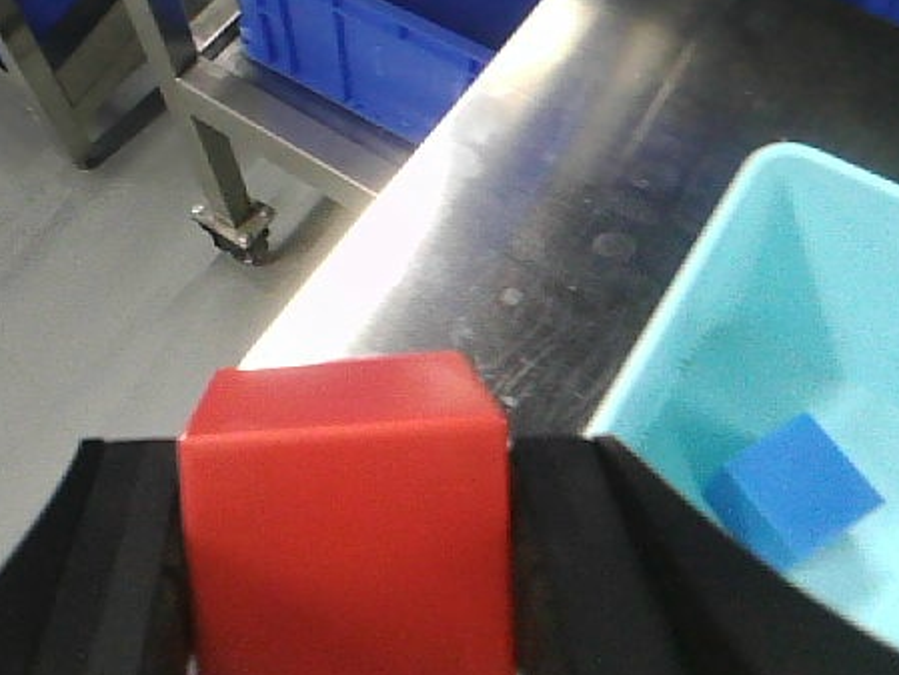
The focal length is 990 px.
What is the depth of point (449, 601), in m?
0.101
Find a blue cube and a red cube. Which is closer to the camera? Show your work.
Blue cube: at (791, 491), depth ≈ 31.3 cm
Red cube: at (347, 485), depth ≈ 9.9 cm
Comparison: 9.9 < 31.3
Closer to the camera: red cube
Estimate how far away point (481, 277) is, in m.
0.399
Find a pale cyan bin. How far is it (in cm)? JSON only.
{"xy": [827, 295], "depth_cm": 34.4}
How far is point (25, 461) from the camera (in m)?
1.152
